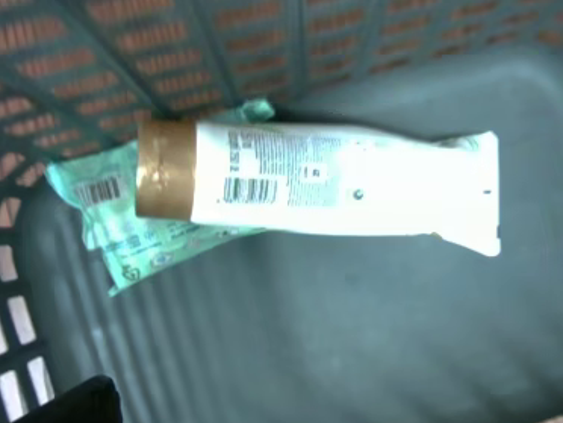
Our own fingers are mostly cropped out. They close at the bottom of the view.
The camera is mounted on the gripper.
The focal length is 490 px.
To grasp the gold cap, the jaws have to slide left.
In the pointing direction, the distance still to close between the jaws and the gold cap is 0.146 m.
The side offset from the fingertips to the grey plastic lattice basket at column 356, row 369 works out to 0.006 m right.
The approach-axis offset between the TCP and the teal packet is 0.160 m.
Measured left/right from the fingertips, the teal packet sits 0.107 m left.
